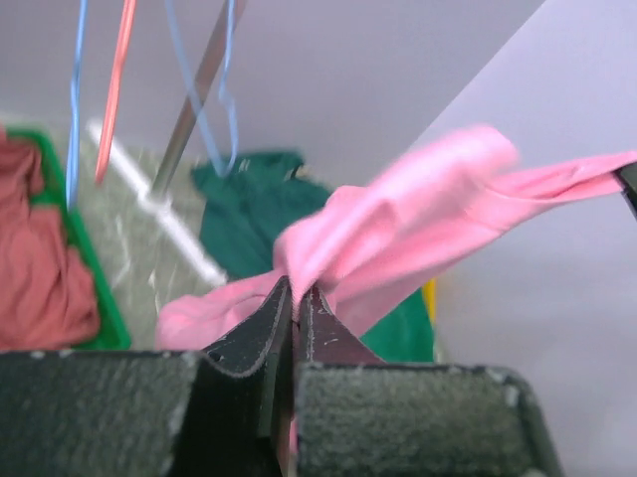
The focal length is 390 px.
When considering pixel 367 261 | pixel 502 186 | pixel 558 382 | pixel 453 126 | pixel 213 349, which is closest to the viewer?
pixel 213 349

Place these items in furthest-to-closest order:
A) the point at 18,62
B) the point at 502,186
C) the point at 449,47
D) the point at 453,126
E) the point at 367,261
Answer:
the point at 453,126, the point at 449,47, the point at 18,62, the point at 502,186, the point at 367,261

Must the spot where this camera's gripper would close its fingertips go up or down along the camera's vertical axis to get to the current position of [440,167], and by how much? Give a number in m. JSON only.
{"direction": "up", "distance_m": 0.054}

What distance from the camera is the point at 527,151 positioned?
778 millimetres

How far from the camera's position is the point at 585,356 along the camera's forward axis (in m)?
0.68

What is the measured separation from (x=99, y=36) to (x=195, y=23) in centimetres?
14.3

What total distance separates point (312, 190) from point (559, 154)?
494 millimetres

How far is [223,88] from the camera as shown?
26.12 inches

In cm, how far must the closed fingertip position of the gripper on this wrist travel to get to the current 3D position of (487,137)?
12.8

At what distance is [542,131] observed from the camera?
75.7 centimetres

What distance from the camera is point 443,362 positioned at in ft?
2.77

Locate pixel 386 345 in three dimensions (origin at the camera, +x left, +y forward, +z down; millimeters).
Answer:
(-126, 707, 190)

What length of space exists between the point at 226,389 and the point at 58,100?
76.0 cm

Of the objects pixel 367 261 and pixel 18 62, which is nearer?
pixel 367 261

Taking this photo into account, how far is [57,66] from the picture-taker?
0.59m

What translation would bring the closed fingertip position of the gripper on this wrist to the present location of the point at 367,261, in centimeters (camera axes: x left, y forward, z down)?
(-2.9, 2.8, -0.8)

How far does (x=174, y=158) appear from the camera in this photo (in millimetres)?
578

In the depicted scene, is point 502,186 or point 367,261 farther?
point 502,186

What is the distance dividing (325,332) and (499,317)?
0.82 meters

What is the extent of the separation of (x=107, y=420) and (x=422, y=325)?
78.3cm

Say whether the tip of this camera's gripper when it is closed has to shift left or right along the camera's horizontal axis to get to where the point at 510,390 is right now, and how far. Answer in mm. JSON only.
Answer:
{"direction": "right", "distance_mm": 22}

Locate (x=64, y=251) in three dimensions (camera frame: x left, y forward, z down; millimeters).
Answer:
(326, 497, 14)

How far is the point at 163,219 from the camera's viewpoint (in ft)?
2.10

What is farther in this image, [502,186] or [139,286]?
[139,286]

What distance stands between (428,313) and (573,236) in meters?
0.30

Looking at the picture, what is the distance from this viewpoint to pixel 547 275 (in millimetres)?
735

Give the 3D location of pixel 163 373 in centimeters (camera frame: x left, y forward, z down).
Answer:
(1.3, 3.3, 1.1)
